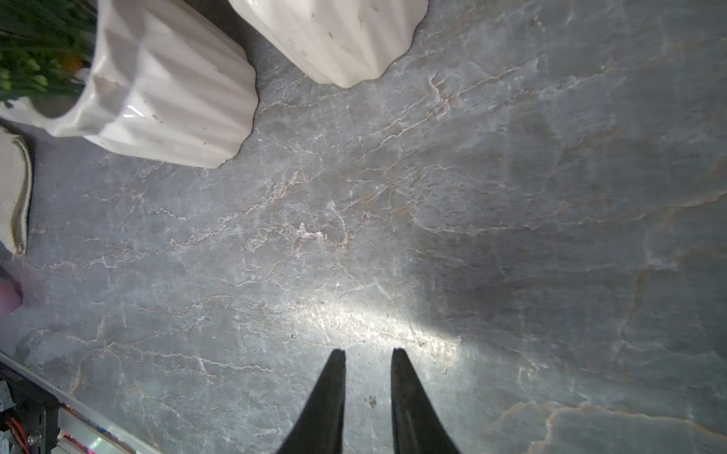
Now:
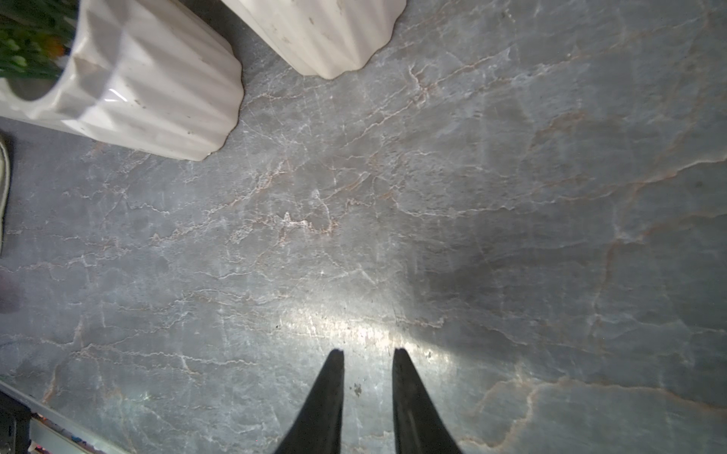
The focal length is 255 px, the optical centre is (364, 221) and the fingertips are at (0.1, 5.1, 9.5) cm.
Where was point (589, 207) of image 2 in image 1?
[620, 230]
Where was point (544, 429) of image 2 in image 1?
[563, 452]
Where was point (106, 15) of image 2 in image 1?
[123, 32]
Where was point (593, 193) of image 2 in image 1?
[625, 216]
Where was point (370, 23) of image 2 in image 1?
[390, 34]
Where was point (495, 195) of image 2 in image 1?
[518, 213]
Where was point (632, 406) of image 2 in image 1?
[658, 436]
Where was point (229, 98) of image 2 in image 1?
[244, 107]
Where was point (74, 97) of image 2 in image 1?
[94, 116]
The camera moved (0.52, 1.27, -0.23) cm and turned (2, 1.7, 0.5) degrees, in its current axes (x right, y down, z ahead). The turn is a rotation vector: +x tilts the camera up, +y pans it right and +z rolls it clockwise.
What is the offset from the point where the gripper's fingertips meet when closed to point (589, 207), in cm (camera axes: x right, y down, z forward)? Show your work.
In image 1: (620, 230)
Lens distortion: small
Corrected for the turn = (620, 230) rotated by (-2, -1.7, -0.5) degrees = (606, 236)
Disparity in y = 236 − 207 = 29 px
Pixels from centre = 236 − 221 = 15 px
Depth = (focal length × move down − pixels from centre × move ahead) ÷ disparity = (255 × 1.27 − 15 × (-0.23)) ÷ 29 = (323.85 − (-3.45)) ÷ 29 = 327.3 ÷ 29 = 11.3 cm
Right of the camera = (x − centre x) × depth ÷ focal length = (589 − 364) × 11.3 ÷ 255 = 10.0 cm
Down from the camera = (y − centre y) × depth ÷ focal length = (207 − 221) × 11.3 ÷ 255 = -0.6 cm
From the fingertips = (right, down, depth) − fingertips = (10.0, -0.6, 11.3) − (0.1, 5.1, 9.5) = (9.9, -5.7, 1.8) cm
Between the fingers? no
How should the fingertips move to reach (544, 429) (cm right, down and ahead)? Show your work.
In image 1: (563, 452)
Lens distortion: small
Corrected for the turn = (563, 452) rotated by (-2, -1.7, -0.5) degrees = (559, 461)
Disparity in y = 461 − 429 = 32 px
Pixels from centre = 461 − 221 = 240 px
Depth = (focal length × move down − pixels from centre × move ahead) ÷ disparity = (255 × 1.27 − 240 × (-0.23)) ÷ 32 = (323.85 − (-55.2)) ÷ 32 = 379.05 ÷ 32 = 11.8 cm
Right of the camera ≈ 8.3 cm
Down from the camera ≈ 9.0 cm
From the fingertips = (right, down, depth) − fingertips = (8.3, 9.0, 11.8) − (0.1, 5.1, 9.5) = (8.2, 3.9, 2.3) cm
Between the fingers? no
